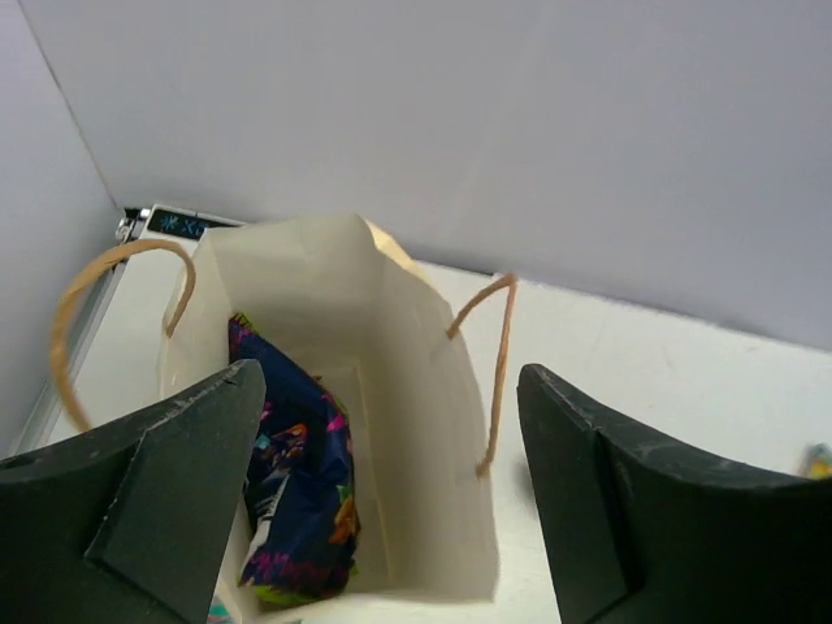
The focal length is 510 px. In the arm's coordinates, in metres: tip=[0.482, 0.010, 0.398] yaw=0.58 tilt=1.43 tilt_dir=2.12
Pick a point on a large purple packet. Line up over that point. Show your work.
Large purple packet: at (298, 495)
Spot straight below the gripper: (327, 499)
Gap right in the picture ≈ -0.017 m
Gap up in the picture ≈ 0.000 m
Picture right, in the arm's axes = (cos(yaw), sin(yaw)) = (cos(0.58), sin(0.58)) = (0.836, 0.548)
Picture up, in the arm's axes = (-sin(yaw), cos(yaw)) = (-0.548, 0.836)
Move = gap right · picture right + gap up · picture up = -0.017 · (0.836, 0.548) + 0.000 · (-0.548, 0.836) = (-0.014, -0.009) m
Target = tip + move = (0.482, 0.010) + (-0.014, -0.009) = (0.468, 0.001) m
Length of the move = √((-0.014)² + (-0.009)²) = 0.017 m
Lined up to begin with (within 0.02 m)? 0.017 < 0.02, so yes
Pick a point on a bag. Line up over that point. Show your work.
Bag: at (416, 429)
Spot straight below the gripper: (327, 499)
Gap right in the picture ≈ 0.062 m
Gap up in the picture ≈ 0.058 m
Picture right, in the arm's axes = (cos(yaw), sin(yaw)) = (cos(0.58), sin(0.58)) = (0.836, 0.548)
Picture up, in the arm's axes = (-sin(yaw), cos(yaw)) = (-0.548, 0.836)
Move = gap right · picture right + gap up · picture up = 0.062 · (0.836, 0.548) + 0.058 · (-0.548, 0.836) = (0.020, 0.082) m
Target = tip + move = (0.482, 0.010) + (0.020, 0.082) = (0.502, 0.092) m
Length of the move = √(0.020² + 0.082²) = 0.084 m
Lined up to begin with (within 0.02 m)? 0.084 ≥ 0.02, so no
